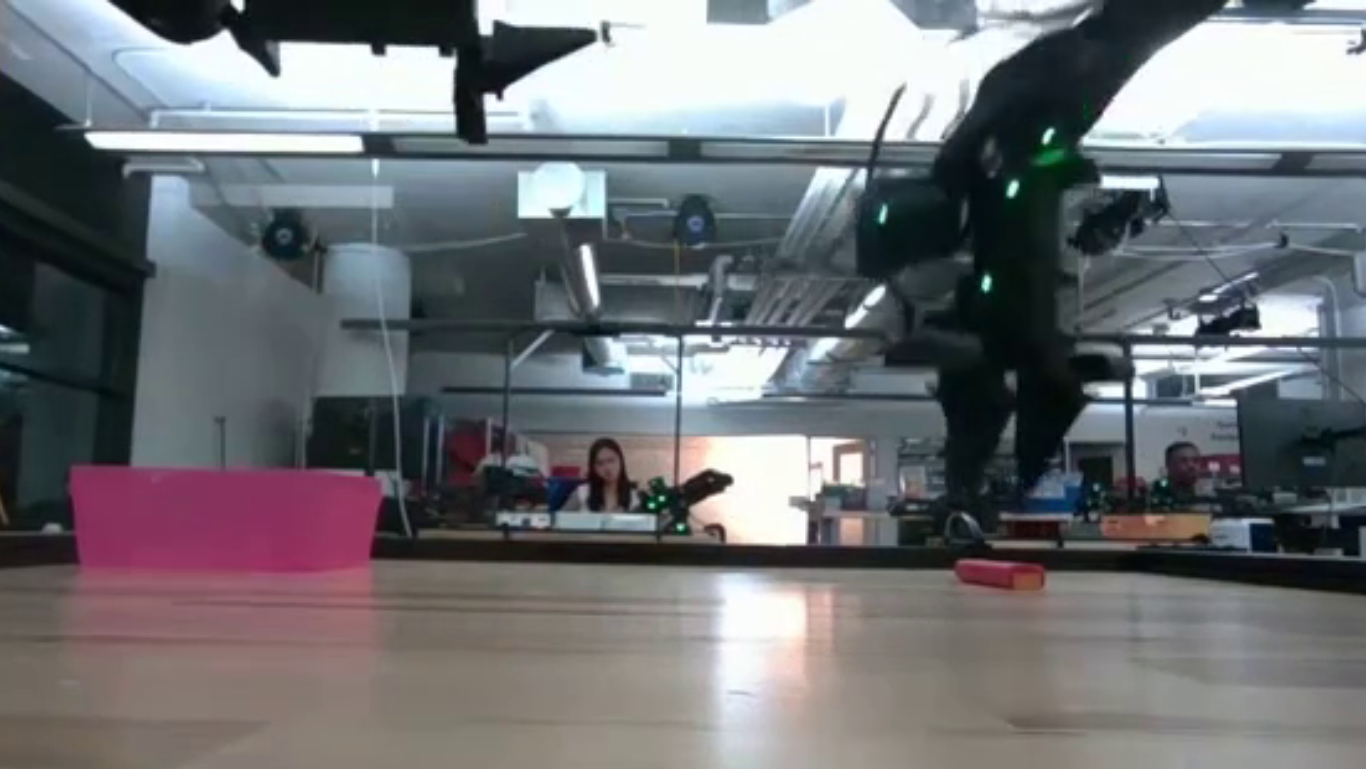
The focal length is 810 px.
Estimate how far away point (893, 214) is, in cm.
55.4
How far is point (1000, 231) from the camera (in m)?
0.516
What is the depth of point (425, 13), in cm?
49.2
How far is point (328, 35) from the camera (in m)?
0.498
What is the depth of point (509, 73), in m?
0.533
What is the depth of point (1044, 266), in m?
0.509
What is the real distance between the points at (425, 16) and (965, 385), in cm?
40.2
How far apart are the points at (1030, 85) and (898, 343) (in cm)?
18.0
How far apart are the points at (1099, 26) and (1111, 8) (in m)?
0.011
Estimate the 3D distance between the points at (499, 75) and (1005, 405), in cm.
38.7
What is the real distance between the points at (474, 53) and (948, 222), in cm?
33.4
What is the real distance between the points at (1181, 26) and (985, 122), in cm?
12.6
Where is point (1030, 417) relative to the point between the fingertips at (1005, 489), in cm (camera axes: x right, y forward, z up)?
2.1, 1.0, 4.8
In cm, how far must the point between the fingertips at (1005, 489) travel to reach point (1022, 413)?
5.8
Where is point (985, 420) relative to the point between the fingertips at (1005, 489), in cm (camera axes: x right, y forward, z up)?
-2.5, -2.9, 4.5
